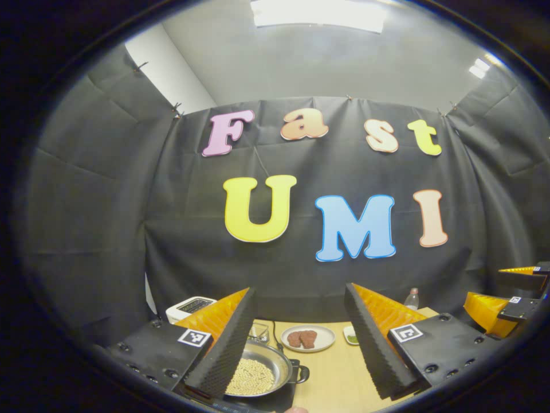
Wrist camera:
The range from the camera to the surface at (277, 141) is 83 centimeters.
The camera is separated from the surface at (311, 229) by 71 centimeters.
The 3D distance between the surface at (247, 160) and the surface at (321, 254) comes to 58 centimeters.
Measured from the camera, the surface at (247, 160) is 84 centimeters away.
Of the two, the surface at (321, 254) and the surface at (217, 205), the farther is the surface at (217, 205).
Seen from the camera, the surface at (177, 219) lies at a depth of 83 centimeters.
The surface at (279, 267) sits 70 centimeters from the camera.
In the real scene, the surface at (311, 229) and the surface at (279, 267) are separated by 21 centimeters, point to point.
